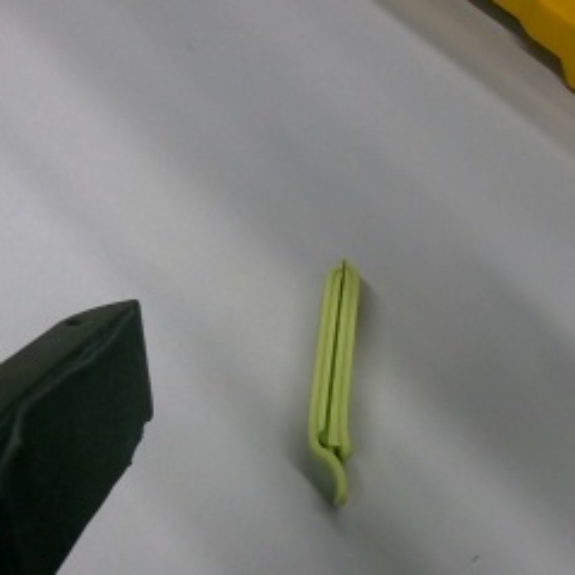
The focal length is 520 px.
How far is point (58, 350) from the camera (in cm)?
7.0
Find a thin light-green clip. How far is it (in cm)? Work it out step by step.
Location: (336, 329)
Opposite edges: (328, 468), (339, 267)
Apparent size = √((339 - 328)² + (468 - 267)²) = 201 px
Actual size ≈ 5.7 cm
Depth = focal length × actual size / apparent size = 520 × 5.7 / 201 = 14.7 cm
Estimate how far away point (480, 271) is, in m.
0.174
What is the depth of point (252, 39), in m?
0.207
